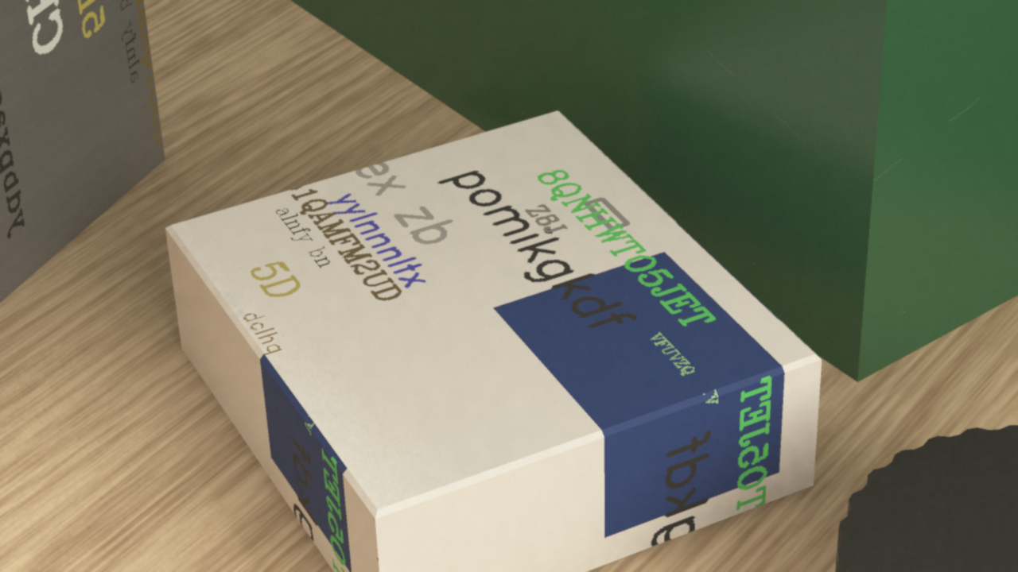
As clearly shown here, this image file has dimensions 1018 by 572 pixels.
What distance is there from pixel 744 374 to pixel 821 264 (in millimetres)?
44

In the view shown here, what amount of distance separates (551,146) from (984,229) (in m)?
0.076

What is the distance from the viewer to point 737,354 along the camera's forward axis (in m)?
0.355

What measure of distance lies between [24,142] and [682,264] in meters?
0.123

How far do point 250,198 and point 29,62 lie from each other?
0.184 feet

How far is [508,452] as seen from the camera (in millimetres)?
338

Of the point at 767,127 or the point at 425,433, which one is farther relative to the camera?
the point at 767,127

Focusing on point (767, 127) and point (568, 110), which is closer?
point (767, 127)

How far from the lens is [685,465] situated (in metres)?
0.353

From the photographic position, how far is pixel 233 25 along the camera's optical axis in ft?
1.642

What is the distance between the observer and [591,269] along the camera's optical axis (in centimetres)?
37.5

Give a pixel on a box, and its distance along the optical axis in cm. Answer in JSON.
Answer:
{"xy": [492, 360], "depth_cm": 35.6}

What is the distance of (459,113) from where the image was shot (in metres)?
0.468

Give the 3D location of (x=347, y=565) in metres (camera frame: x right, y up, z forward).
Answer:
(-0.024, -0.042, 0.348)

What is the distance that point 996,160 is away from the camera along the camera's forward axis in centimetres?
38.8

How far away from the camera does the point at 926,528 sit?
1.036 ft

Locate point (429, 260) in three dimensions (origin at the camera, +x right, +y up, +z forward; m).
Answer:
(-0.013, 0.004, 0.378)
